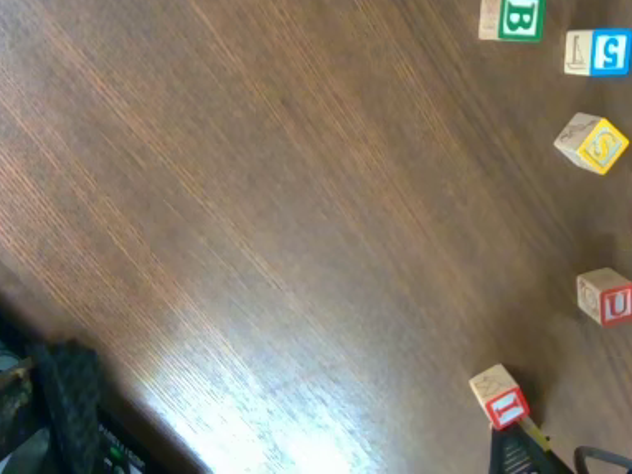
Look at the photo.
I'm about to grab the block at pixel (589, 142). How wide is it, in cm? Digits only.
4.0

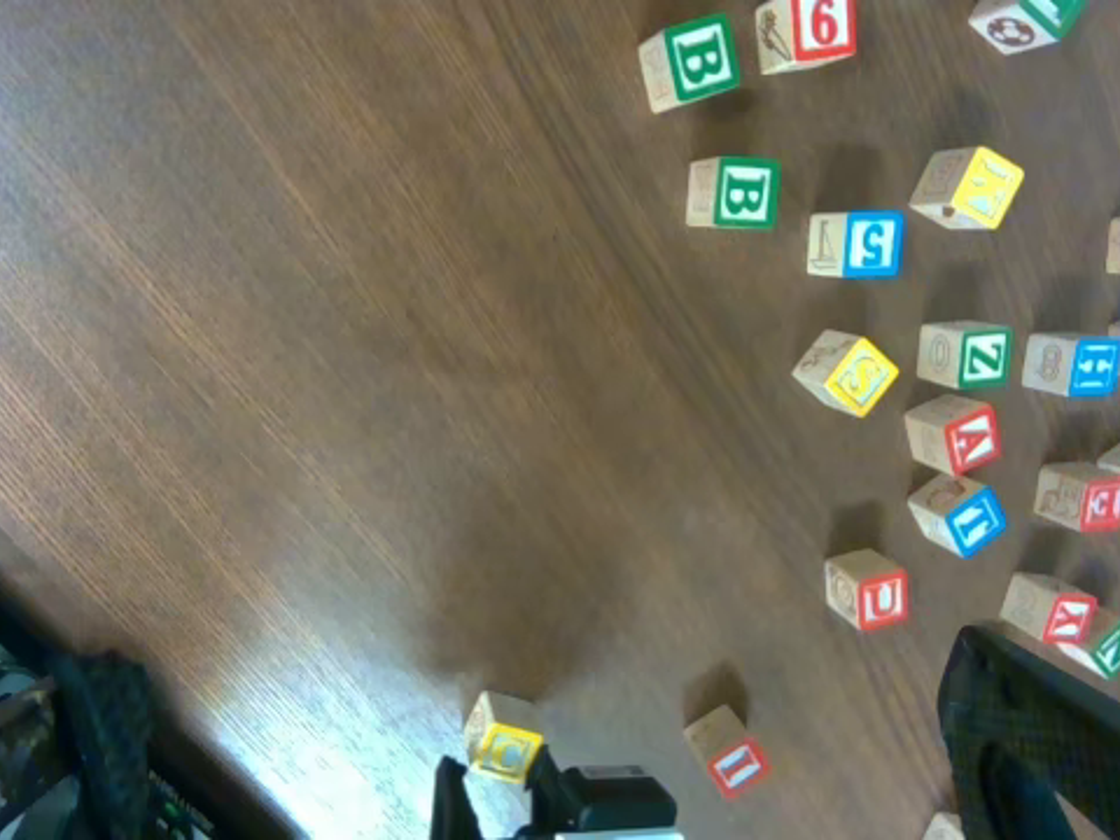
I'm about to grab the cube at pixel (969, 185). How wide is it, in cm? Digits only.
4.2

